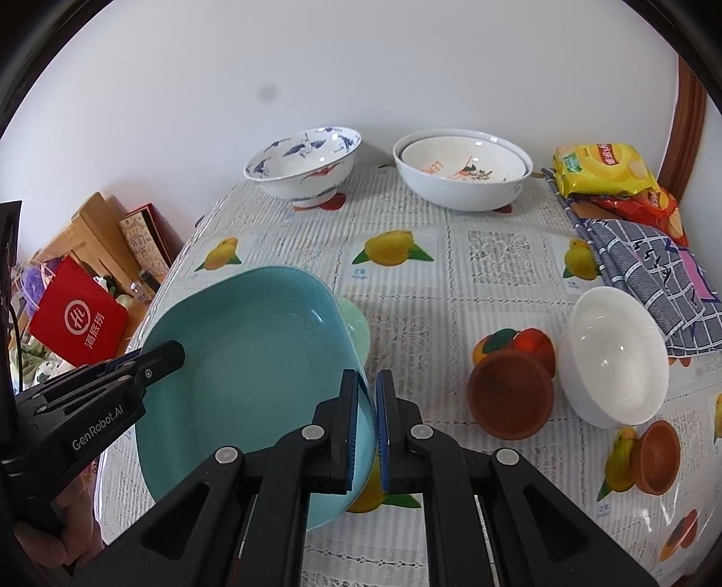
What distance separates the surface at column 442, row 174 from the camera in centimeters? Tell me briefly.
It's 38.5 centimetres away.
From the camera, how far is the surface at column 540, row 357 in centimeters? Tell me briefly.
Roughly 21.6 centimetres.
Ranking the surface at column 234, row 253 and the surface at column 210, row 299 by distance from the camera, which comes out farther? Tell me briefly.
The surface at column 234, row 253 is farther.
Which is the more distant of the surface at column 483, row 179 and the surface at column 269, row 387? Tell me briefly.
My answer is the surface at column 483, row 179.
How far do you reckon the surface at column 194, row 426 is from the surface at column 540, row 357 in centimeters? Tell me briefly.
Roughly 28.1 centimetres in a straight line.
